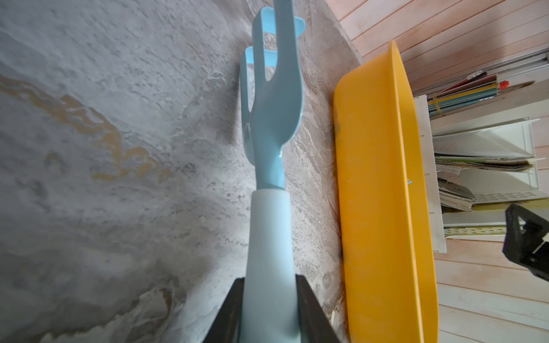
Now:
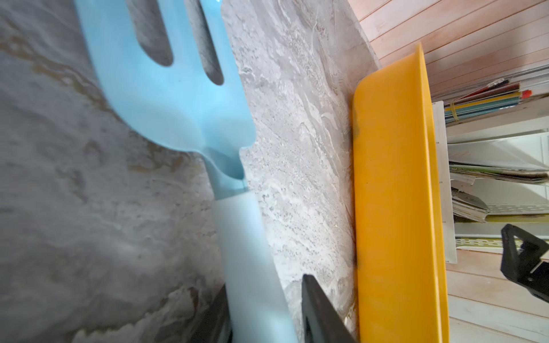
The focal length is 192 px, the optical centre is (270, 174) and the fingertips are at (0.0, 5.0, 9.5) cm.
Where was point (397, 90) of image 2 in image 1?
[373, 87]
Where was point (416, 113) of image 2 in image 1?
[391, 108]
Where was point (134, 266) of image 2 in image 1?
[101, 270]
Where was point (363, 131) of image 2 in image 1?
[343, 128]
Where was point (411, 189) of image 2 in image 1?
[389, 182]
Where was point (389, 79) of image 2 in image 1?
[365, 77]
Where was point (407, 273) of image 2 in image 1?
[388, 264]
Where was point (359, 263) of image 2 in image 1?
[346, 257]
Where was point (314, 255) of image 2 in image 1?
[296, 251]
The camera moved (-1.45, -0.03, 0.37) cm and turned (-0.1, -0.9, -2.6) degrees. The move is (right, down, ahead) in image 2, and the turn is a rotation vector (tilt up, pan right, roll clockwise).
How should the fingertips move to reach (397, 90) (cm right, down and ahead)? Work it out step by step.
Match in image 1: (373, 87)
Lens distortion: small
Without the rotation = (373, 87) rotated by (0.1, 0.9, 2.6) degrees = (381, 91)
Shift in x = 381 − 397 = -16 px
Pixels from centre = 381 − 270 = 111 px
Depth = (focal length × move right − pixels from centre × move ahead) ÷ shift = (192 × (-1.45) − 111 × 0.37) ÷ (-16) = (-278.4 − 41.07) ÷ (-16) = -319.47 ÷ (-16) = 20.0 cm
Right of the camera ≈ 13.3 cm
Down from the camera ≈ -8.2 cm
Offset = (right, down, depth) − fingertips = (13.3, -8.2, 20.0) − (0.0, 5.0, 9.5) = (13.3, -13.2, 10.5) cm
Between the fingers? no
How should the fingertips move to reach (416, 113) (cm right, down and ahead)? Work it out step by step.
Match in image 1: (391, 108)
Lens distortion: small
Without the rotation = (391, 108) rotated by (0.1, 0.9, 2.6) degrees = (398, 113)
Shift in x = 398 − 416 = -18 px
Pixels from centre = 398 − 270 = 128 px
Depth = (focal length × move right − pixels from centre × move ahead) ÷ shift = (192 × (-1.45) − 128 × 0.37) ÷ (-18) = (-278.4 − 47.36) ÷ (-18) = -325.76 ÷ (-18) = 18.1 cm
Right of the camera ≈ 13.8 cm
Down from the camera ≈ -5.4 cm
Offset = (right, down, depth) − fingertips = (13.8, -5.4, 18.1) − (0.0, 5.0, 9.5) = (13.8, -10.4, 8.6) cm
Between the fingers? no
